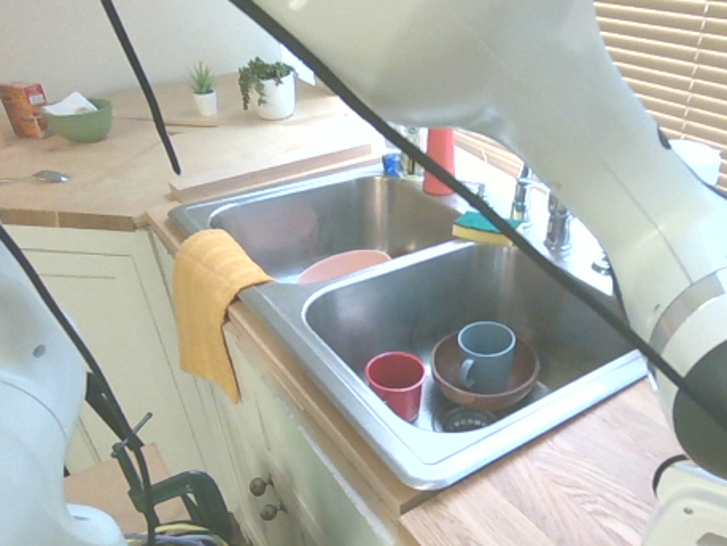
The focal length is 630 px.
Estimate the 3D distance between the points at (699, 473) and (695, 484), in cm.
0.7
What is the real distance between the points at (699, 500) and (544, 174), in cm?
20.5
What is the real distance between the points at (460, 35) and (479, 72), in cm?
1.8
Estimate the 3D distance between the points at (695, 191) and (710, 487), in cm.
16.9
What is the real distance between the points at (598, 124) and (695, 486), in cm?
21.3
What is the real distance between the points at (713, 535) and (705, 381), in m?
0.159
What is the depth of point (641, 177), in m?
0.323
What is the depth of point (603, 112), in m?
0.300
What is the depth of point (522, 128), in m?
0.291
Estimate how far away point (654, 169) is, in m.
0.322
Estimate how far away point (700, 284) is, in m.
0.287
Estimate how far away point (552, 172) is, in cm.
32.0
